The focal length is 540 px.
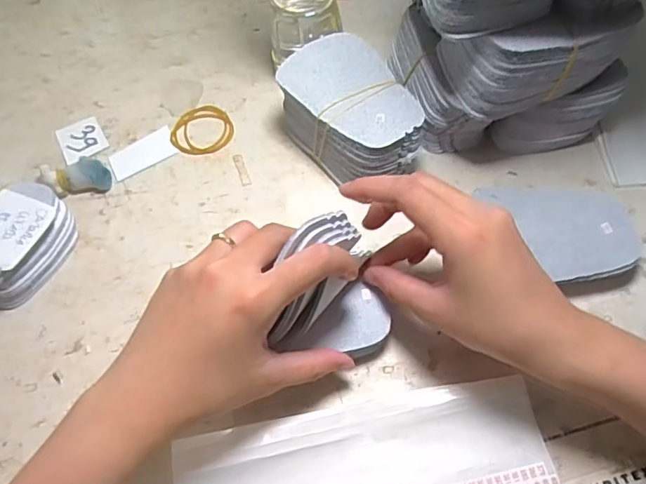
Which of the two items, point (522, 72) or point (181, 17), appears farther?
point (181, 17)

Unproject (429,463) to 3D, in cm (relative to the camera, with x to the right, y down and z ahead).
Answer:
(5.9, 12.2, 30.0)

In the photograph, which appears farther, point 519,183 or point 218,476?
point 519,183

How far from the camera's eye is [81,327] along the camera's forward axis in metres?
0.349

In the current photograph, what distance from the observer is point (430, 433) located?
12.05 inches

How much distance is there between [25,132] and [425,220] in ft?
1.091

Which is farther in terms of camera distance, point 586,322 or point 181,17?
point 181,17

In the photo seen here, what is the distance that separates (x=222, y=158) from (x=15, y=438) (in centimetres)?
22.5

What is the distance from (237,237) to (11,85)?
0.957 ft

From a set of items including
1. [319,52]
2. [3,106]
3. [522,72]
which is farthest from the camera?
[3,106]

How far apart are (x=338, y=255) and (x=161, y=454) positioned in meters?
0.152

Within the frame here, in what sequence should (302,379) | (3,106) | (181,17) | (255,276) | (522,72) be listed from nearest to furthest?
(255,276)
(302,379)
(522,72)
(3,106)
(181,17)

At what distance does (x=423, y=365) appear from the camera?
33.2cm

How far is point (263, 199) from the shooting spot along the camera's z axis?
39.2cm

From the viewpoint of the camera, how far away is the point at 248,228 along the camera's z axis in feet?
0.990

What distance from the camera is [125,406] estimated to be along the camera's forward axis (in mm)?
249

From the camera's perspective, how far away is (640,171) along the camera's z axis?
398 millimetres

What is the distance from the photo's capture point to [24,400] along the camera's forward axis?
0.327 metres

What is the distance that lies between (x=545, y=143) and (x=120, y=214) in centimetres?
31.5

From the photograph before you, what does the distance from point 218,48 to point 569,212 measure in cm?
31.3

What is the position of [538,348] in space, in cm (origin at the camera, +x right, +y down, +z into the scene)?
(10.5, 5.2, 26.5)

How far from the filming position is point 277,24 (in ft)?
1.302

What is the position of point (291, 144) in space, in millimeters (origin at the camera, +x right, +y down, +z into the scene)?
(-24, -74, 414)
